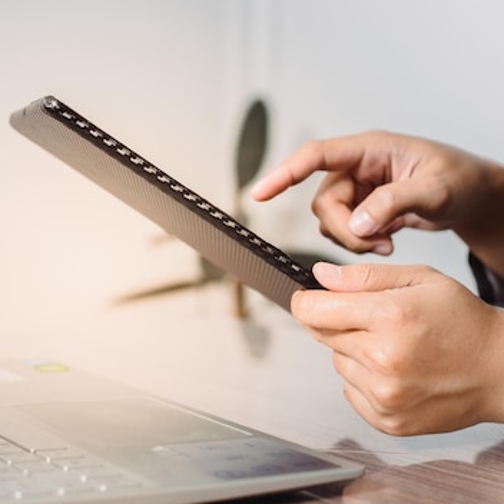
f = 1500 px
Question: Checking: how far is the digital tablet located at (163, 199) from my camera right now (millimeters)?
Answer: 741 millimeters or so.

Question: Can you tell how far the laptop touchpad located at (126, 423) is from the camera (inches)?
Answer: 29.4 inches, roughly.

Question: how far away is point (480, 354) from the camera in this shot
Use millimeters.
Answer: Depth: 743 millimeters.

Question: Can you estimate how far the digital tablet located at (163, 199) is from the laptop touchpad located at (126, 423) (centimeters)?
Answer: Just about 11.2 centimeters.

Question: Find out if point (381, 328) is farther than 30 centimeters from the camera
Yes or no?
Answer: yes

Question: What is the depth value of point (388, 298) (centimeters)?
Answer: Somewhere near 72.4 centimeters.

